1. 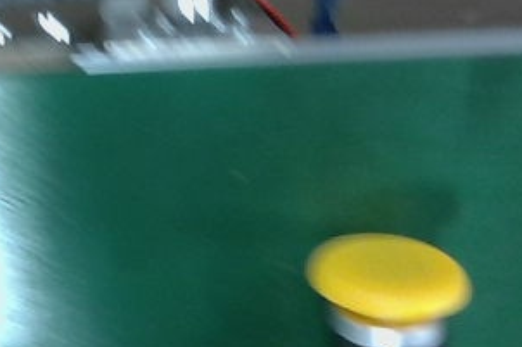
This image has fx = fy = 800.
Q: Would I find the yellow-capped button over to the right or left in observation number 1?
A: right
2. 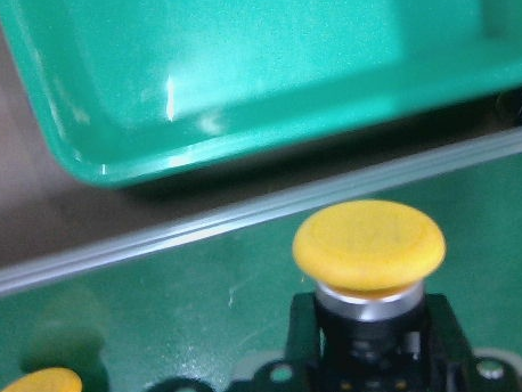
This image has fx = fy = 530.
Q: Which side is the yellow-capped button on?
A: right
